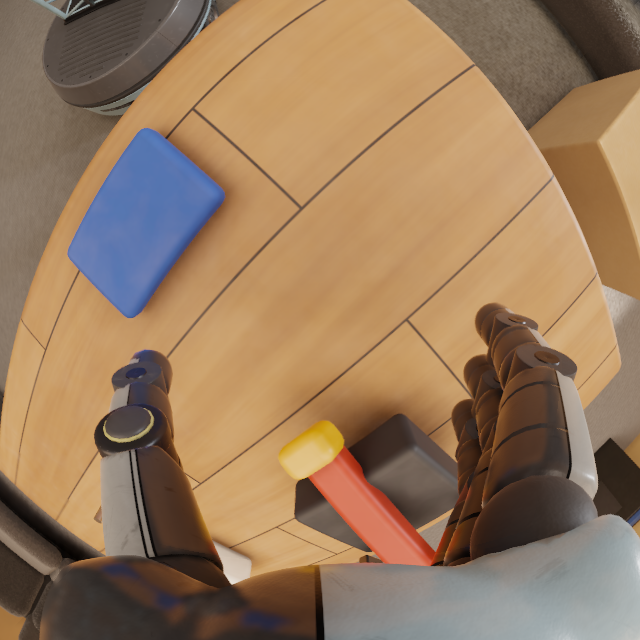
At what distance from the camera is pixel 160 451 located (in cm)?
8.3

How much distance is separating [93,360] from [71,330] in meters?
0.04

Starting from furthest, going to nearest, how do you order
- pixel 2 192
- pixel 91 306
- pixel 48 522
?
pixel 48 522 → pixel 2 192 → pixel 91 306

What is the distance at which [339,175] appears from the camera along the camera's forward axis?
0.21m

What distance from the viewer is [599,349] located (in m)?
0.26

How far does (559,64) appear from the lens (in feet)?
2.29

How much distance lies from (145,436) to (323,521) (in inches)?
8.16

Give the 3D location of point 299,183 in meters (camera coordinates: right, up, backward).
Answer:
(-0.015, 0.098, -0.208)

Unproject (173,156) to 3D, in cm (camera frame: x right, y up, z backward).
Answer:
(-10.1, 11.3, -17.7)

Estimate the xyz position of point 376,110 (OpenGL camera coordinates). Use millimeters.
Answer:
(41, 154, -189)

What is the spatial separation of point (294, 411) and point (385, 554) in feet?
0.49

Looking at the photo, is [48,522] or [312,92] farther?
[48,522]

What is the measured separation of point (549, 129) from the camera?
678 millimetres

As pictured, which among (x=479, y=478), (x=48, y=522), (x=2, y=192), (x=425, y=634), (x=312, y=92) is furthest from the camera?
(x=48, y=522)

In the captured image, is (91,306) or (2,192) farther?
(2,192)

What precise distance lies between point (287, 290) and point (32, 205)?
1460 mm

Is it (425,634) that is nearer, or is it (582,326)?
(425,634)

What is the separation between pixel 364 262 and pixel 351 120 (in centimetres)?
10.9

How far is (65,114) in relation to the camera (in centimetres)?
75.0

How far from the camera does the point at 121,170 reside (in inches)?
6.93

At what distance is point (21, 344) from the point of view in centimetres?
24.9

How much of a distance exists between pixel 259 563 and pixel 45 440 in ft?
1.26

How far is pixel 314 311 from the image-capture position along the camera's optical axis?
9.54 inches
